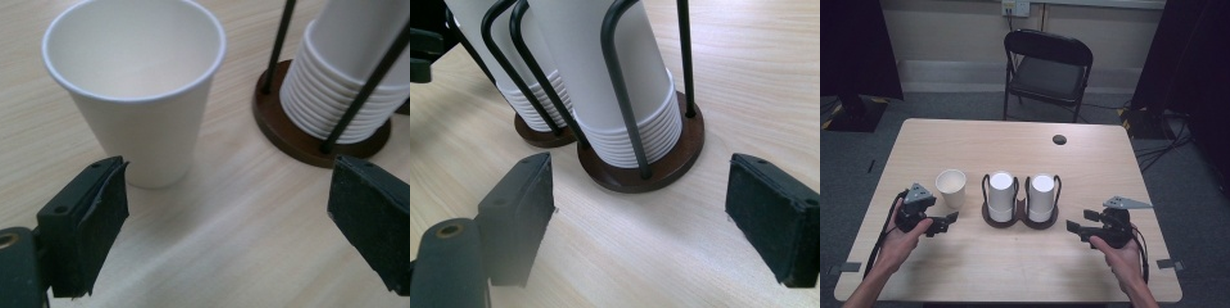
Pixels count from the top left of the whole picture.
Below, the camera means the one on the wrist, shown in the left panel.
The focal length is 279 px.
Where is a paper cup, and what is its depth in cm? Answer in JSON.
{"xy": [135, 82], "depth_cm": 16.5}
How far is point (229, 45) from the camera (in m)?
0.27
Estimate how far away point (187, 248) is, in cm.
15.9
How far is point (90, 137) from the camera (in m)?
0.20
